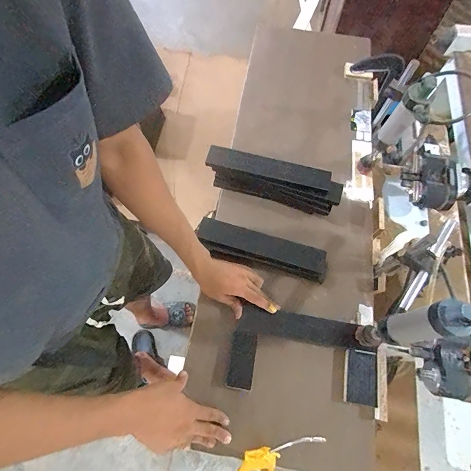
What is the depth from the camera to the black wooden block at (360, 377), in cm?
60.9
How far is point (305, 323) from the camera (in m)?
0.638
